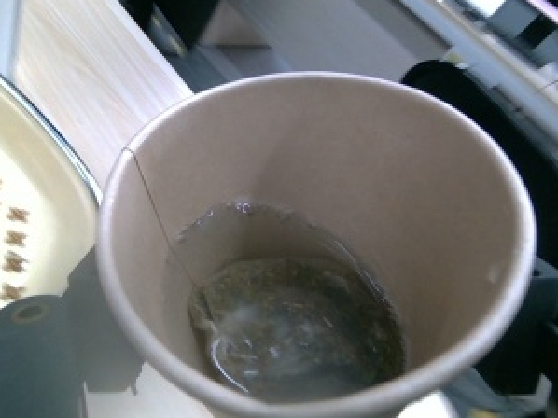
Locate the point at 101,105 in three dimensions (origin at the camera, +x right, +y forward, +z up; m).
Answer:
(-0.165, 0.365, 0.096)

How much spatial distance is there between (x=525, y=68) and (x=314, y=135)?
1378mm

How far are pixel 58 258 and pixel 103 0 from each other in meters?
0.444

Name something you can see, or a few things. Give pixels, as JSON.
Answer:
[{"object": "cup", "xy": [329, 167]}, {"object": "wet tea bag", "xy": [301, 323]}, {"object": "thin string", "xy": [157, 215]}]

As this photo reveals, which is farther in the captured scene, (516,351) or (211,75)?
(211,75)

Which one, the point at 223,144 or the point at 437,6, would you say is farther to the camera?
the point at 437,6

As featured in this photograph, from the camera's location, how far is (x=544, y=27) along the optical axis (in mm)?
1318

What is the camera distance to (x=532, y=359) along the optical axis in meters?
0.073

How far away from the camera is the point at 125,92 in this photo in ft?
1.292

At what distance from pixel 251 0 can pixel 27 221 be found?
5.867 ft

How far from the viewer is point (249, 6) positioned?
1.718m

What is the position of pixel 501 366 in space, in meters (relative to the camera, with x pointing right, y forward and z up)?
(0.039, 0.074, -0.028)

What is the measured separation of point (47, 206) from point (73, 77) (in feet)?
0.868

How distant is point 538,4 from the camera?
129.6 cm

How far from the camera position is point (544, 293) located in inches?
2.70

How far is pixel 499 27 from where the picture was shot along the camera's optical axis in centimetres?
135.4

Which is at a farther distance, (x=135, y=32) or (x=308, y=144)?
(x=135, y=32)

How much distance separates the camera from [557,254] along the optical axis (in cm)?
67.2
